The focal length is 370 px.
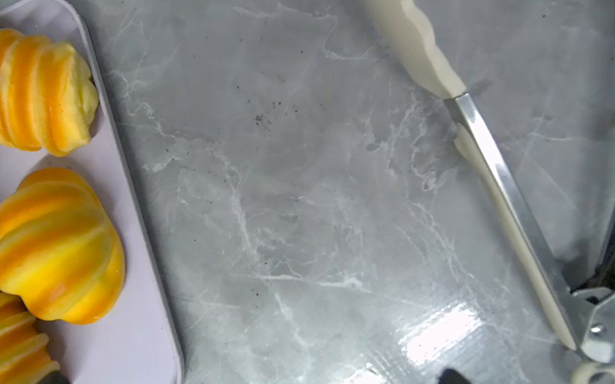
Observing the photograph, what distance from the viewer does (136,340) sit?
8.73 inches

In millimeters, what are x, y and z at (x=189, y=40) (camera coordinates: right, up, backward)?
(-76, 92, -225)

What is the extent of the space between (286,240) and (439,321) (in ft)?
0.300

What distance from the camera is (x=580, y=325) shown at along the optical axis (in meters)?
0.209

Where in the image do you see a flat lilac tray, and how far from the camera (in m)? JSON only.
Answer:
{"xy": [132, 373], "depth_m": 0.222}

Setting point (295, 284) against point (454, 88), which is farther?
point (295, 284)

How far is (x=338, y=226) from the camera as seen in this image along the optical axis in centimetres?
22.1

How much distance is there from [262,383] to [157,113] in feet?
0.556

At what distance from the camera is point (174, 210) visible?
8.81 inches

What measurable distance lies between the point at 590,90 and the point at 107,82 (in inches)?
11.01

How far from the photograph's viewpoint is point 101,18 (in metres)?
0.227

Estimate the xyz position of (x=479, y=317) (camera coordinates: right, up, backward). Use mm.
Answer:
(89, -63, -219)

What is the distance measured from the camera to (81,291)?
19.1cm

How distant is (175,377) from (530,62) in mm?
262

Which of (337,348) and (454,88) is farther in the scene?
(337,348)

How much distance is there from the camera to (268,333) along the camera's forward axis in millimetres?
222

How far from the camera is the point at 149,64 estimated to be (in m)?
0.225
